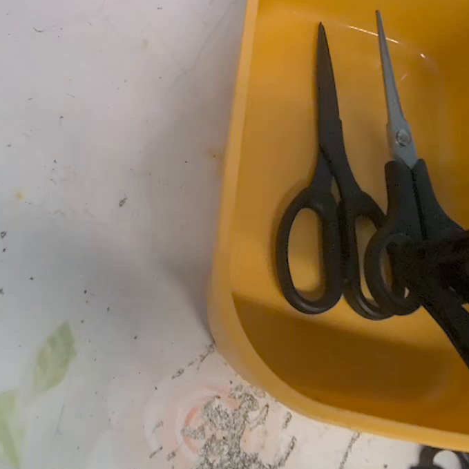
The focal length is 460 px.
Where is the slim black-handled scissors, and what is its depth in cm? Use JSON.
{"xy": [341, 260], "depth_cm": 24.2}
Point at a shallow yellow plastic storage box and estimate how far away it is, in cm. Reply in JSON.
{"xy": [383, 378], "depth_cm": 23.5}
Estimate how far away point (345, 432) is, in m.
0.23
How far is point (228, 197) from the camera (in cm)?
18.3
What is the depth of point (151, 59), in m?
0.27
